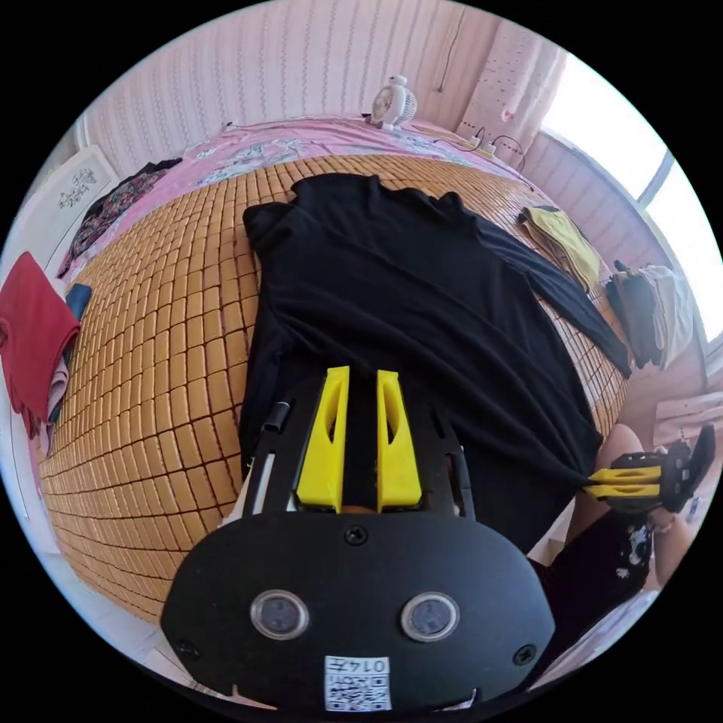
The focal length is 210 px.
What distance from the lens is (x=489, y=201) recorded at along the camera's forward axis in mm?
404

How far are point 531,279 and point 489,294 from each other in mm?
125

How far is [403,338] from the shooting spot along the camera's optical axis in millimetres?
210

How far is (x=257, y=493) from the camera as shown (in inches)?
2.30

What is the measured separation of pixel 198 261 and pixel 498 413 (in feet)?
1.468

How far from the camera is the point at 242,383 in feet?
0.622

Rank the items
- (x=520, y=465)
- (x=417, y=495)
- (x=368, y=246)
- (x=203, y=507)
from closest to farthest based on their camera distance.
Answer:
(x=417, y=495) < (x=203, y=507) < (x=520, y=465) < (x=368, y=246)

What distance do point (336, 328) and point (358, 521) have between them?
0.604ft

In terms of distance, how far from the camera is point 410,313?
0.230 meters

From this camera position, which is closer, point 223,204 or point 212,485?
point 212,485

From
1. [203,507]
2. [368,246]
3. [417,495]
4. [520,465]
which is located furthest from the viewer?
[368,246]

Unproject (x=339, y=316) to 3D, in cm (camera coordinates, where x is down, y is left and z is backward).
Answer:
(-5.3, 2.6, -21.4)

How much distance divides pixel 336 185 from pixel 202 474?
0.474 metres

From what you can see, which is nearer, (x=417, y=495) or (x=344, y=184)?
(x=417, y=495)

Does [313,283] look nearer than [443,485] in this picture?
No

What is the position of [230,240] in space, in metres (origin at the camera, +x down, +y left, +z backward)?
(-0.198, 0.207, -0.255)

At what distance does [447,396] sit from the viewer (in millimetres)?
202

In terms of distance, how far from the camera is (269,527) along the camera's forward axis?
4.5 centimetres

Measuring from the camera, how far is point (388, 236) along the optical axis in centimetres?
27.4

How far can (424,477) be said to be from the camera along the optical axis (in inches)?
2.58

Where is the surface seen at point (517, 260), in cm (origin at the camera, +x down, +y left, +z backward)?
(-19.5, -27.7, -29.5)

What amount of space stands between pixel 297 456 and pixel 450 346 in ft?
0.656

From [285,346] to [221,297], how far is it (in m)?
0.124
